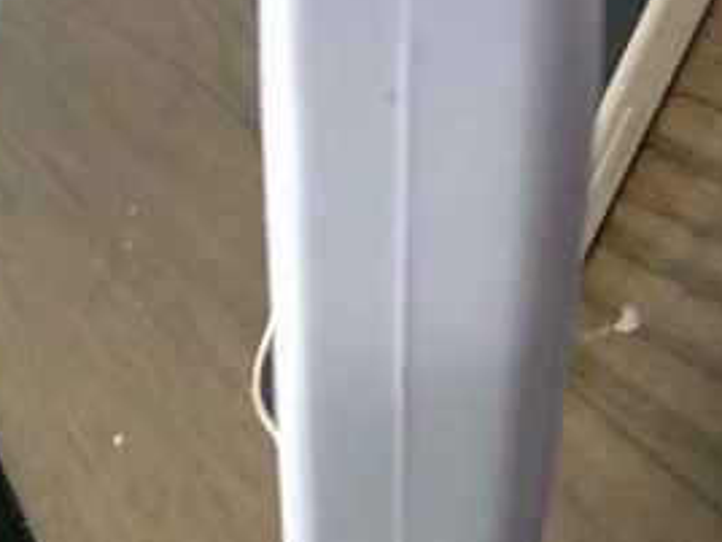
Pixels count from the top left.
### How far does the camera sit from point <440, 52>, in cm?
3.9 cm

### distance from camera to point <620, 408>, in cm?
18.2 cm

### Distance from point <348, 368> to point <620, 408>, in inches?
5.8 in

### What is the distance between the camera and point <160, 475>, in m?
0.320 m

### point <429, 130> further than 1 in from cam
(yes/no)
yes

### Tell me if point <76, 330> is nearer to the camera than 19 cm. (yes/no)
no

